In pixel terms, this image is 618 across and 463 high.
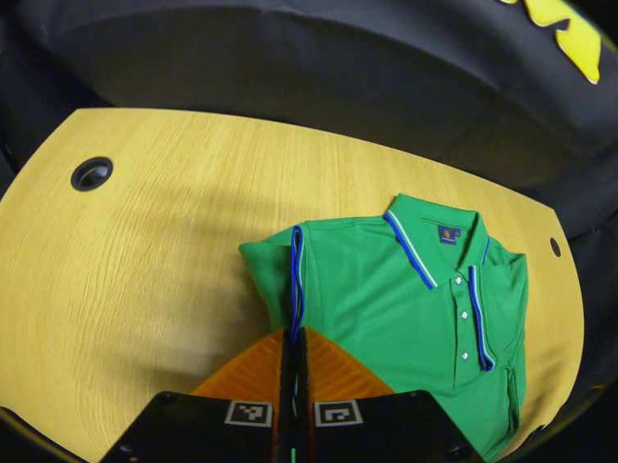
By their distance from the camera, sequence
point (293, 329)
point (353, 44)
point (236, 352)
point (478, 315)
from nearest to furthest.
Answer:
point (293, 329)
point (236, 352)
point (353, 44)
point (478, 315)

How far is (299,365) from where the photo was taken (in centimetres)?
10.7

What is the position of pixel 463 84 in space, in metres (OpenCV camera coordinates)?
(0.201, -0.210, 0.236)

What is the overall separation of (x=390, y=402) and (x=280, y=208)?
216mm

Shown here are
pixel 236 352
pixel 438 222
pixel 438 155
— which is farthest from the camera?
pixel 438 155

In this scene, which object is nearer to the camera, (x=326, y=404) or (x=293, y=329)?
(x=326, y=404)

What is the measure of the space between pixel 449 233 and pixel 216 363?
0.301 metres

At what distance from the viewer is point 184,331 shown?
0.547 ft

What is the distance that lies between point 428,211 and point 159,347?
32.5cm

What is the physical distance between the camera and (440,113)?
0.291 meters

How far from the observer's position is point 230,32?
0.623 ft

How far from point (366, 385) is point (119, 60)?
42.2cm

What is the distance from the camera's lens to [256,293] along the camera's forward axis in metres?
0.201

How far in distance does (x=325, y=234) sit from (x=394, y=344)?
137 millimetres

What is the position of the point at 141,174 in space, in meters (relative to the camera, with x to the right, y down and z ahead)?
(-0.178, -0.068, 0.229)

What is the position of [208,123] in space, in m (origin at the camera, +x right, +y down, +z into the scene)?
(-0.131, -0.162, 0.296)

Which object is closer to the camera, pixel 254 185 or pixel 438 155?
pixel 254 185

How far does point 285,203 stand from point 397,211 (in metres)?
0.126

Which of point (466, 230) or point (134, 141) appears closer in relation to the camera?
point (134, 141)

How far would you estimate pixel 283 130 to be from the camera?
324mm

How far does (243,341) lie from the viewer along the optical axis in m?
0.177

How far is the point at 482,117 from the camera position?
28.3 centimetres

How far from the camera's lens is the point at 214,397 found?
0.244 feet
